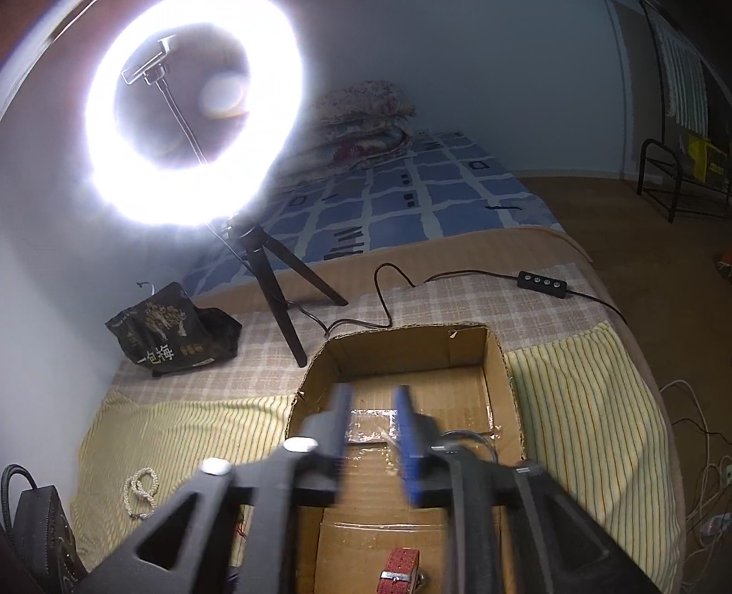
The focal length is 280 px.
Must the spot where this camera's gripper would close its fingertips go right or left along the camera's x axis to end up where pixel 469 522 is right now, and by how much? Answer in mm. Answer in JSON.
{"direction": "right", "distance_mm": 20}

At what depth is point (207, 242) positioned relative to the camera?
2.906ft

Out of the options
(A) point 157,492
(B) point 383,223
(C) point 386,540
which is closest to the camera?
(C) point 386,540

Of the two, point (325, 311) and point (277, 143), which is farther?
point (325, 311)

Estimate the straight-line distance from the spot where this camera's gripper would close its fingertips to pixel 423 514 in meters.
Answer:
0.149

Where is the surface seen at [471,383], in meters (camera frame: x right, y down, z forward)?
(0.102, 0.065, 0.263)

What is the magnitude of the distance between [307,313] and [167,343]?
9.64 inches

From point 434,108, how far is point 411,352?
1406mm

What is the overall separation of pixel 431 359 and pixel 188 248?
2.912 feet

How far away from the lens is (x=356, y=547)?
18.2 centimetres

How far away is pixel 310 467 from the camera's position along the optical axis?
0.072 m

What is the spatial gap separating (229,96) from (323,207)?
60.2cm

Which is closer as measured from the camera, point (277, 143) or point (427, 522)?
point (427, 522)

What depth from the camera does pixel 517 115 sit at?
105.6cm

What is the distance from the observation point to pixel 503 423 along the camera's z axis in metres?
0.203

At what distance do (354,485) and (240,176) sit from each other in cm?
31.3

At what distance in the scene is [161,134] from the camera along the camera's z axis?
18.6cm

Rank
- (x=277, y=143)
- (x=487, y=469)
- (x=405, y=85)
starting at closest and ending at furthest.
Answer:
1. (x=487, y=469)
2. (x=277, y=143)
3. (x=405, y=85)

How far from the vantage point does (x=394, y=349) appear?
27.6cm

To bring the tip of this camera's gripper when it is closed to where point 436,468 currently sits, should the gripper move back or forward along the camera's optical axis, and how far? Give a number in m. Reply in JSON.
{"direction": "back", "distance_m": 0.060}

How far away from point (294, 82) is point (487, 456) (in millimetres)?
360

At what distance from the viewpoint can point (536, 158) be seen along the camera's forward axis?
121.9cm

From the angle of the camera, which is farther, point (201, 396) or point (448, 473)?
point (201, 396)

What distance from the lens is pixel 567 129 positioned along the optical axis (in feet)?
3.363

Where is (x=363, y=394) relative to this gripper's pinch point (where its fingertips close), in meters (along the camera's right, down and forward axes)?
(-0.007, 0.044, 0.160)

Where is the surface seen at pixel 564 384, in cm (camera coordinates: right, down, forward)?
(19.6, 6.7, 22.7)

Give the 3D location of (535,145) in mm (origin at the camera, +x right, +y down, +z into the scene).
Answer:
(937, -973, 1159)
